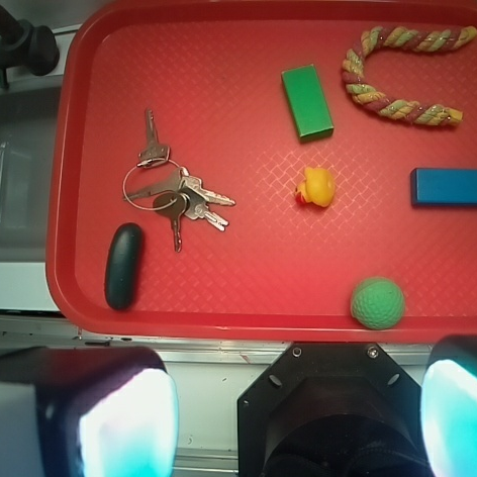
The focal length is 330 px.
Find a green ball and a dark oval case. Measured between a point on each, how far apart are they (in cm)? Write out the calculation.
Green ball: pixel (375, 303), depth ≈ 25.8 cm
Dark oval case: pixel (124, 265), depth ≈ 27.2 cm
Gap across the image ≈ 20.4 cm
Depth gap = 27.2 − 25.8 = 1.4 cm
Straight-line distance = √(gap across the image² + depth gap²) = √(20.4² + 1.4²) = 20.4 cm
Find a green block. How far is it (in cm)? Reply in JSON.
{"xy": [307, 100], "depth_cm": 28.6}
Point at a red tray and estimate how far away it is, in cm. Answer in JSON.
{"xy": [254, 273], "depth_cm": 29.0}
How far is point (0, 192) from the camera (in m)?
0.30
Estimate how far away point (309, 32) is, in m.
0.30
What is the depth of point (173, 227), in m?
0.29
